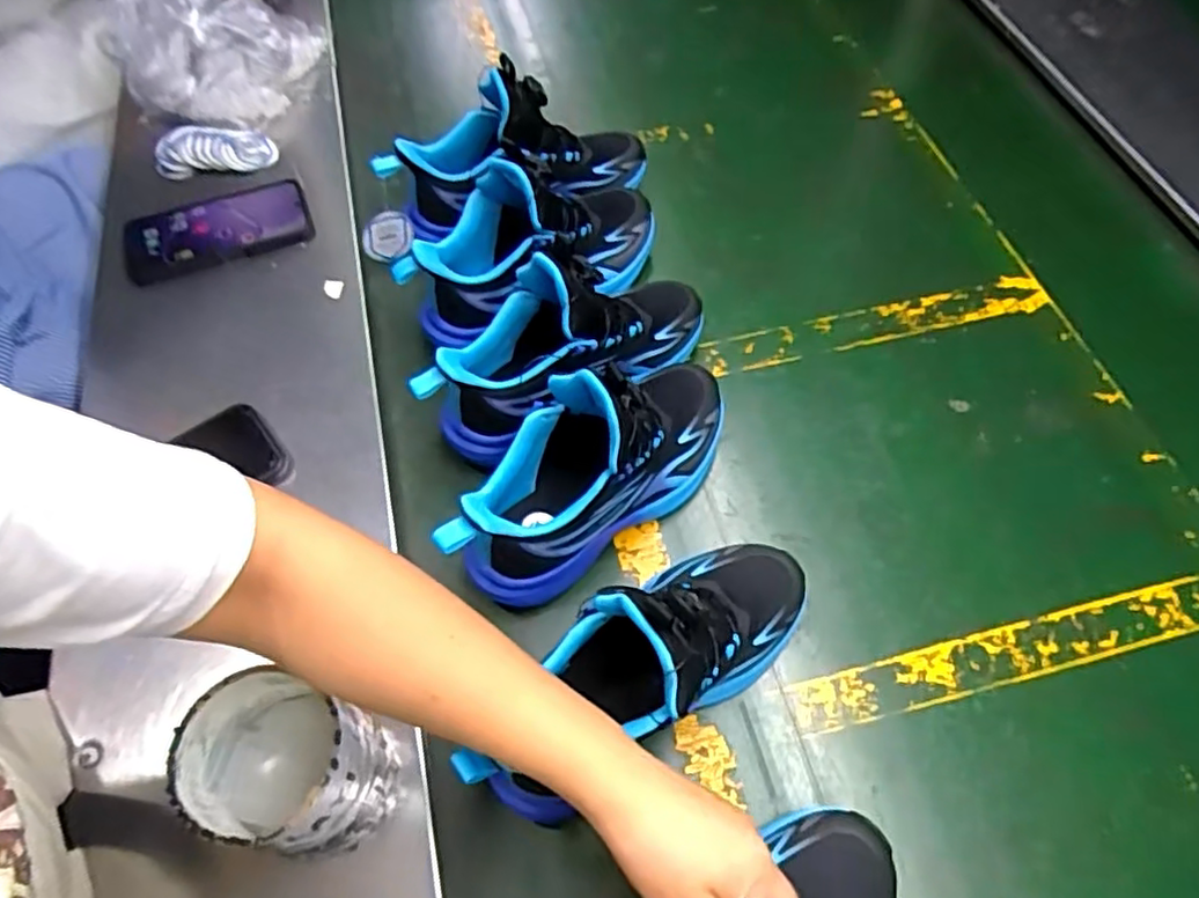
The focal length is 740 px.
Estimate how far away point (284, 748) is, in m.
0.37
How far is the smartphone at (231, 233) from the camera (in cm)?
69.5
